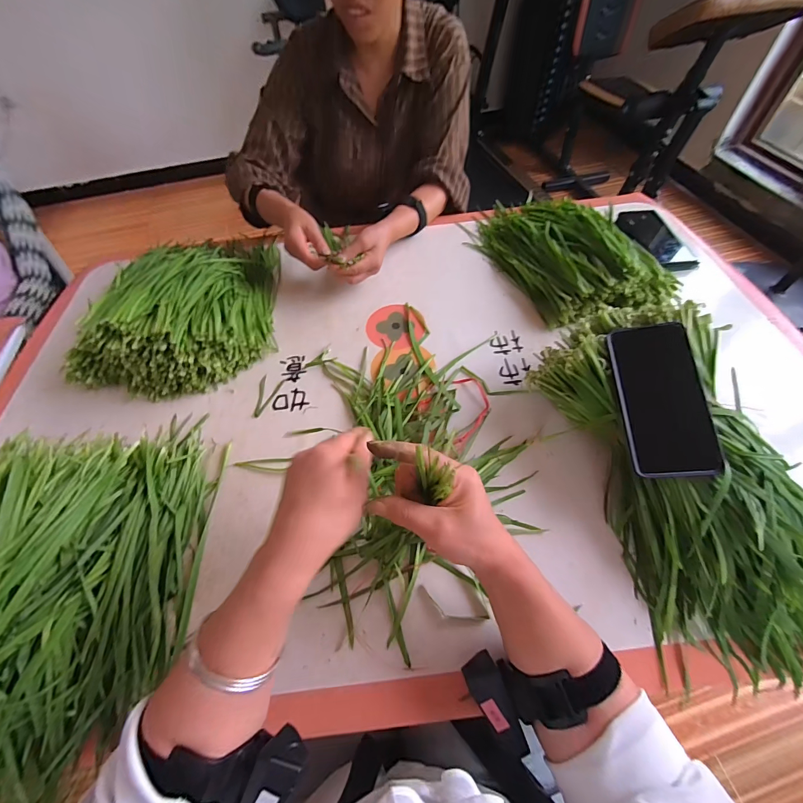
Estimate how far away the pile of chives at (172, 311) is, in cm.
59.5
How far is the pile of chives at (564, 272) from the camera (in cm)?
64.3
